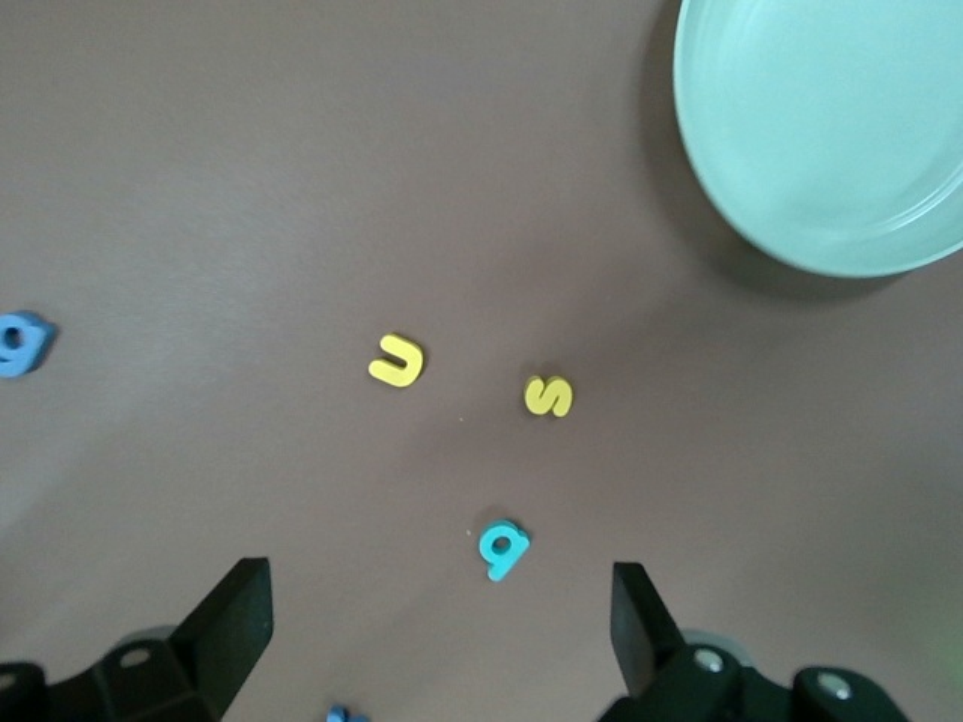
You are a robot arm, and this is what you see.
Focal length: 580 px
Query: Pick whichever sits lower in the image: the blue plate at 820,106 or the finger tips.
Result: In the image, the finger tips appear lower than the blue plate at 820,106.
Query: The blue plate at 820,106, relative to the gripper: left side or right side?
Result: right
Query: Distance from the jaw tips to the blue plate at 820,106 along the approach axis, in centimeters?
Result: It's 13.9 cm.
